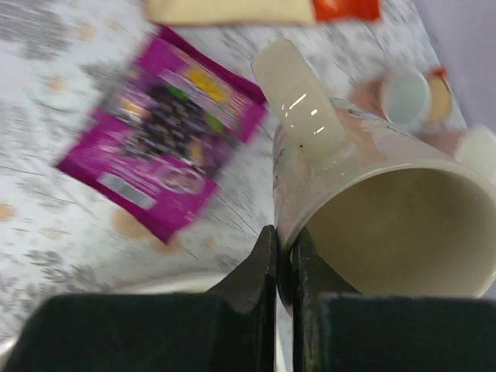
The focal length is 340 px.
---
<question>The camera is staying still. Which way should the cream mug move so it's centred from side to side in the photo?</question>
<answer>left</answer>
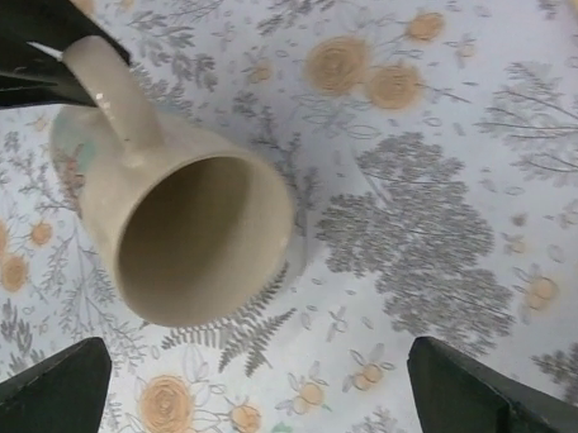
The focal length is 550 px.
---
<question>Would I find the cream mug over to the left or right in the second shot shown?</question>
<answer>left</answer>
